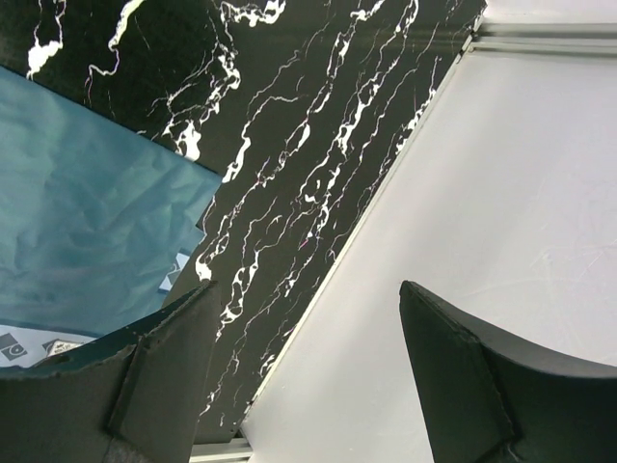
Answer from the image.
The depth of the surface at [356, 443] is 497 millimeters.
Of the two, the surface at [371, 362] and the surface at [271, 405], the one nearest the camera is the surface at [371, 362].
The estimated depth of the surface at [38, 124] from the camera is 286 millimeters.
The distance between the lens and the surface at [30, 236] is 314 millimeters.
From where the picture was taken, the surface at [336, 205] is about 495 millimeters away.
